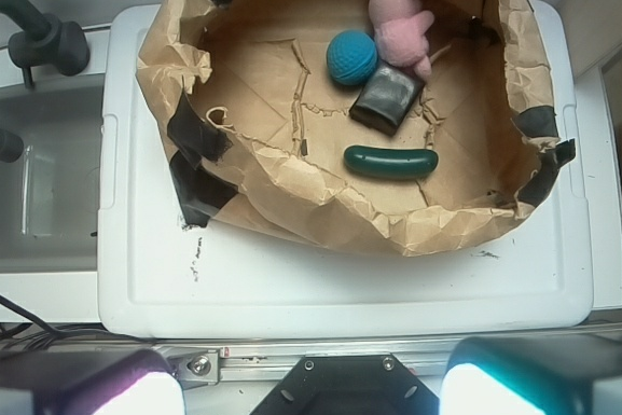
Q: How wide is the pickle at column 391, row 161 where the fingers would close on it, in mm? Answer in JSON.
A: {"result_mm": 23}
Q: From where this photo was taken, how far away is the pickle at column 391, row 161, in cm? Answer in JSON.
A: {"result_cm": 27.6}
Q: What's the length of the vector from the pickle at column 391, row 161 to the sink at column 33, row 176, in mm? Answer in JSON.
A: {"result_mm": 333}
